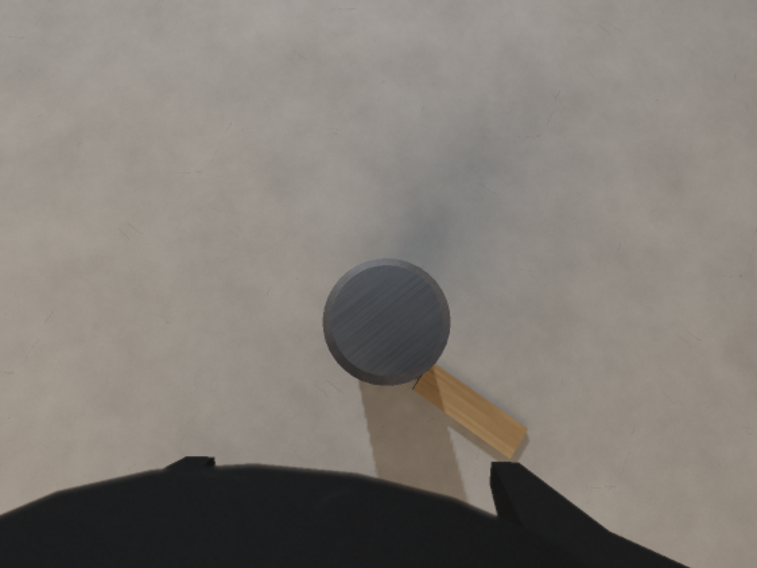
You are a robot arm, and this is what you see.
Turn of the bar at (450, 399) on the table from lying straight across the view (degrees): 36
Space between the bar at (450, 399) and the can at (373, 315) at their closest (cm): 0.8
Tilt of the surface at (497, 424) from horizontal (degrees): 0
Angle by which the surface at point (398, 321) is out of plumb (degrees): 90
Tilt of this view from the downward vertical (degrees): 12
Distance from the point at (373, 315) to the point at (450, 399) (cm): 14.3
